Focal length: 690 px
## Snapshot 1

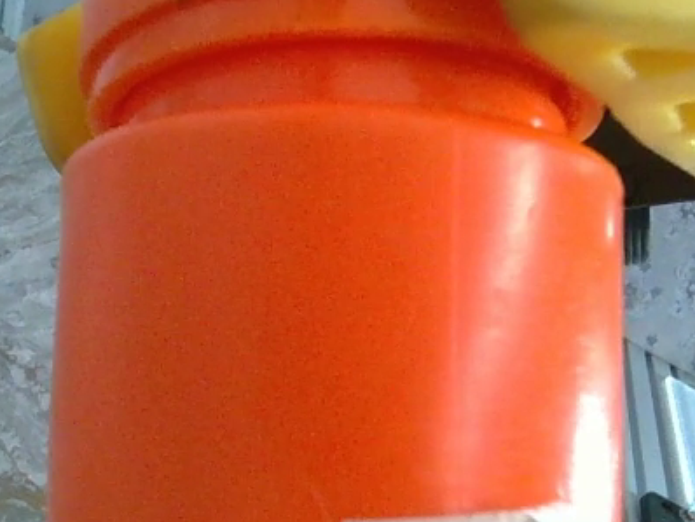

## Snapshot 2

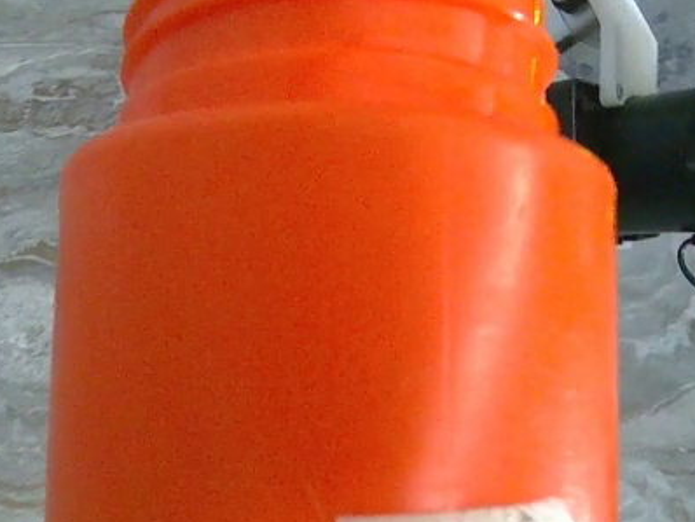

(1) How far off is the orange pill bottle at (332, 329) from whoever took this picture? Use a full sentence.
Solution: The orange pill bottle at (332, 329) lies at roughly 2 in from the camera.
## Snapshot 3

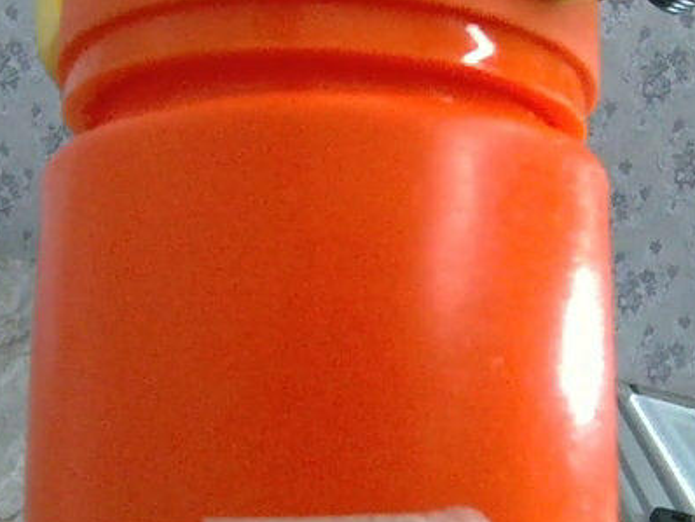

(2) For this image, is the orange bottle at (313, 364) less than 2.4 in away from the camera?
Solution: yes
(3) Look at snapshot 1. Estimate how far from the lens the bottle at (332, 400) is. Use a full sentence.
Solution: The camera sees the bottle at (332, 400) at a depth of 2 in.
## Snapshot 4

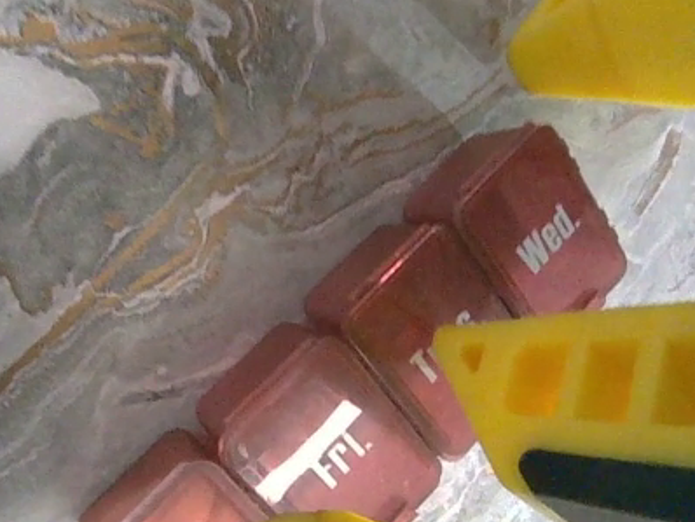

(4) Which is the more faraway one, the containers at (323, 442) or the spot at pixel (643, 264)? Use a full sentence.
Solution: Between the containers at (323, 442) and the spot at pixel (643, 264), the greater distance from the camera belongs to the spot at pixel (643, 264).
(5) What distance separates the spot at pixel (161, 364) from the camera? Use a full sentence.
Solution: The camera sees the spot at pixel (161, 364) at a depth of 5 in.
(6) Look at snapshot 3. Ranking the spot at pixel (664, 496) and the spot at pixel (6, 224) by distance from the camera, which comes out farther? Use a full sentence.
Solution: Of the spot at pixel (664, 496) and the spot at pixel (6, 224), the one with the larger depth is the spot at pixel (6, 224).
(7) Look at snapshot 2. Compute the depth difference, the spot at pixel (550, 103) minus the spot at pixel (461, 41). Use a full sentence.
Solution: The front-to-back separation from the spot at pixel (461, 41) back to the spot at pixel (550, 103) is 8 in.
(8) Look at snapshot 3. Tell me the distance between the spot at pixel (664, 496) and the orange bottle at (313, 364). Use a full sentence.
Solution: The real-world distance between the spot at pixel (664, 496) and the orange bottle at (313, 364) is approximately 23 in.
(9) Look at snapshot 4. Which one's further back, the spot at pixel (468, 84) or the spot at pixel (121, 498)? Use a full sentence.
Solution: Checking the spot at pixel (468, 84) against the spot at pixel (121, 498), the farther from the camera turns out to be the spot at pixel (468, 84).
